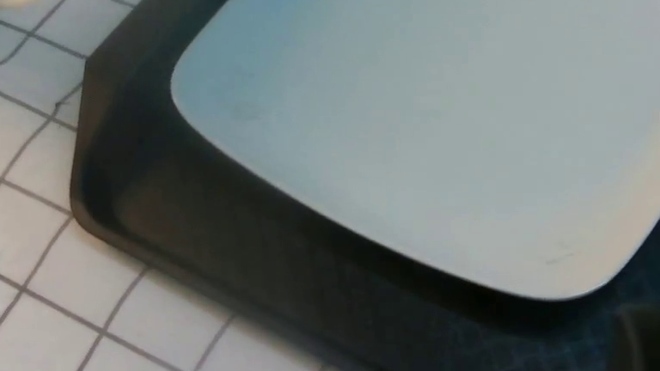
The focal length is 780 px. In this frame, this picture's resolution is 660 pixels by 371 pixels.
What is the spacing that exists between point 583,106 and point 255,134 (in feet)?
0.53

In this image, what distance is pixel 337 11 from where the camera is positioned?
0.42 meters

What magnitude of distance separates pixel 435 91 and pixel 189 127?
0.13 m

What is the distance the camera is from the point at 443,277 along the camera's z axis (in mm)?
346

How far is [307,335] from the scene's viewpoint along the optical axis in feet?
1.14

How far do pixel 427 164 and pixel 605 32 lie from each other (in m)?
0.12

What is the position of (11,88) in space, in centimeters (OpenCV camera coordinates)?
(-16.8, -5.2, 44.1)

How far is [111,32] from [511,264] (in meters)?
0.26

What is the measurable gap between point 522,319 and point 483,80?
124 millimetres

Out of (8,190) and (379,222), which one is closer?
(379,222)

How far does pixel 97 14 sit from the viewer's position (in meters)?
0.46

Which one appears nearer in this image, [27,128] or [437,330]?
[437,330]

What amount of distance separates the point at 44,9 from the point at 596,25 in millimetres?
307

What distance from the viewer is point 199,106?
39.5cm

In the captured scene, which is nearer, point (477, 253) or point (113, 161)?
point (477, 253)

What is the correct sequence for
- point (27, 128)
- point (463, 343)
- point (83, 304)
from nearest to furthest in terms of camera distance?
1. point (463, 343)
2. point (83, 304)
3. point (27, 128)

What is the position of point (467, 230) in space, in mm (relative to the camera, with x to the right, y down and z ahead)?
(63, 21, 352)

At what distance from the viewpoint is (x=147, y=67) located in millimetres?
400

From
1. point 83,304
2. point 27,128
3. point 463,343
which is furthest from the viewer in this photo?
point 27,128

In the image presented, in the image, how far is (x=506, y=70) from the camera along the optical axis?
38.7cm

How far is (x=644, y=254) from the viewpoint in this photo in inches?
13.08

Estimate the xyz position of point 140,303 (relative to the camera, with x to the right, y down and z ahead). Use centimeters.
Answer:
(-8.5, 5.3, 37.1)

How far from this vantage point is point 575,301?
1.080 ft
